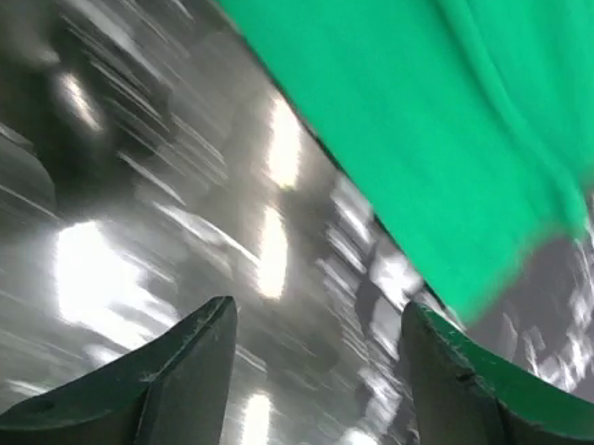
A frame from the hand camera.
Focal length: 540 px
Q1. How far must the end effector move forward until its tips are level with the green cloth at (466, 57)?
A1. Approx. 0.131 meters.

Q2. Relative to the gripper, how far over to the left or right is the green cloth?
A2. Right 0.062 meters.

